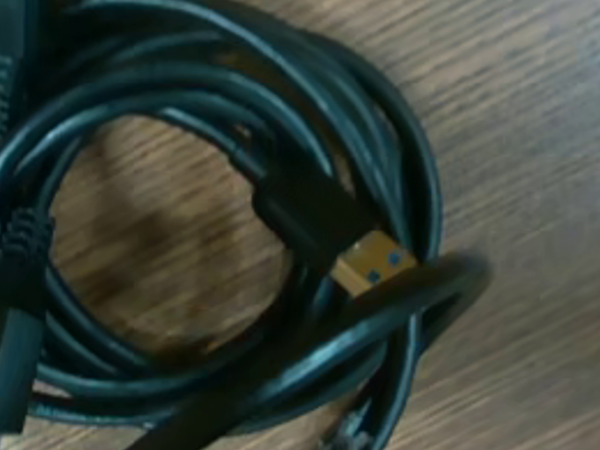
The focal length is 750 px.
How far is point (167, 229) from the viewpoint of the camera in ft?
0.57

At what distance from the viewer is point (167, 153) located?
0.17 metres

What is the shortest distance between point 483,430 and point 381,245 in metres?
0.09

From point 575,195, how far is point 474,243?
27 mm

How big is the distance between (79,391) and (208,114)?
0.07 metres

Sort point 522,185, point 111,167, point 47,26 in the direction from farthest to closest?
point 522,185
point 111,167
point 47,26

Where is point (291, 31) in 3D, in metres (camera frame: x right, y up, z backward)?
(-0.002, 0.040, -0.156)

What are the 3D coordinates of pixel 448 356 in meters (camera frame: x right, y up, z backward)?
(0.035, -0.032, -0.195)

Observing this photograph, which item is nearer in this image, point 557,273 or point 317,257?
point 317,257

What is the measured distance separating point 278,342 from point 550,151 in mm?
81

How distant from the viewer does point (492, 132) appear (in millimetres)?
188

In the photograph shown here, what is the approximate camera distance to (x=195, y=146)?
17.1 centimetres

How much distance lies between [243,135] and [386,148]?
2.7 cm

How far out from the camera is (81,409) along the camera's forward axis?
6.14 inches

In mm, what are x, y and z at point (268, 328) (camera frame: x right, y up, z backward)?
(-7, -23, -167)

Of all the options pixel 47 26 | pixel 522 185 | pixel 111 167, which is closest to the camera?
pixel 47 26

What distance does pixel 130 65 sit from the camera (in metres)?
0.13

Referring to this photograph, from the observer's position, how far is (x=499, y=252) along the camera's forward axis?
0.19 metres

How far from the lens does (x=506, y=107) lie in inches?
7.40

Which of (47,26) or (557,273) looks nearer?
(47,26)

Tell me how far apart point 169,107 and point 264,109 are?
1.8 centimetres

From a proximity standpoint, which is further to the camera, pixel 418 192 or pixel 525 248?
pixel 525 248

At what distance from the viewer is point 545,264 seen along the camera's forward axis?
0.647 ft
